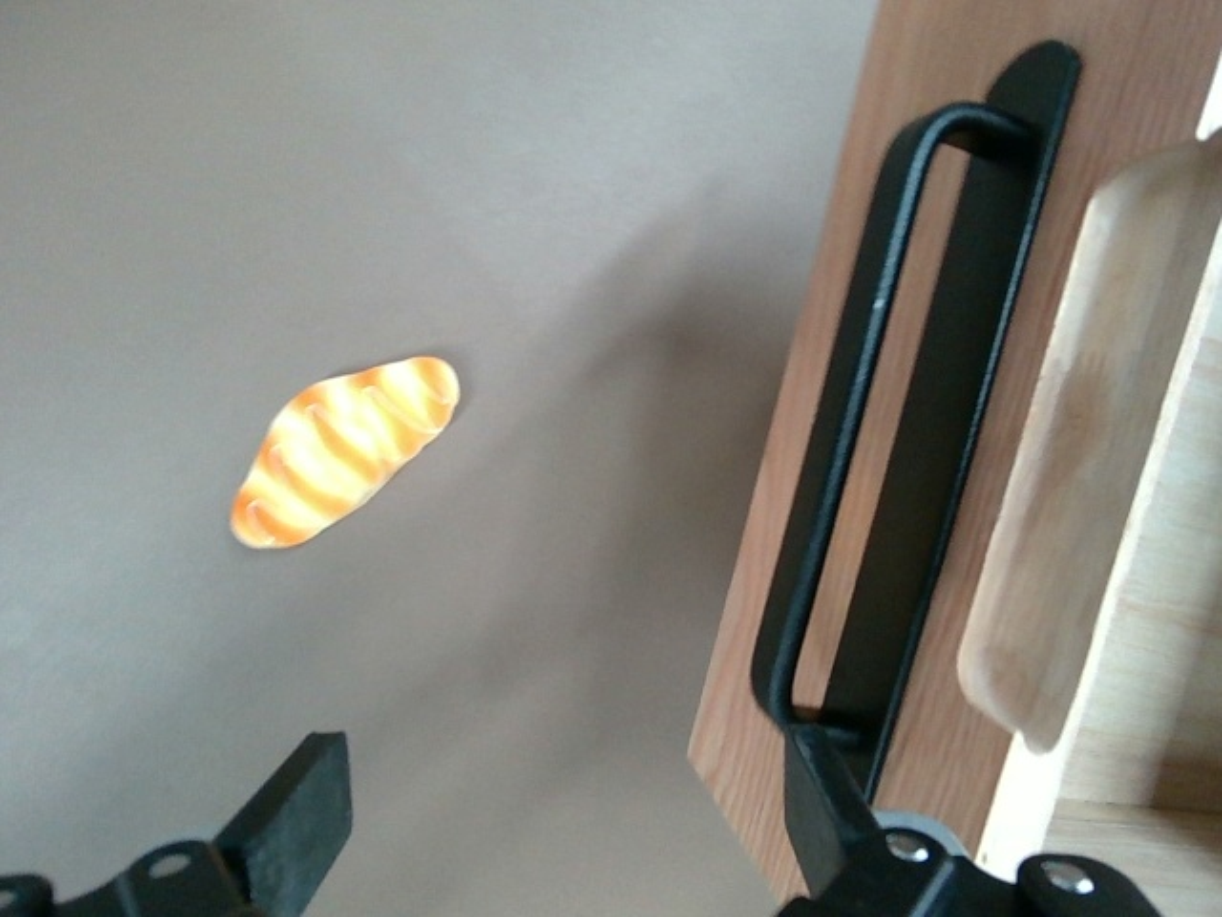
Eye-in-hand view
* **physical length of the toy bread roll:** 0.131 meters
* **depth at the black bar handle:** 0.179 meters
* **the toy bread roll width:** 0.062 meters
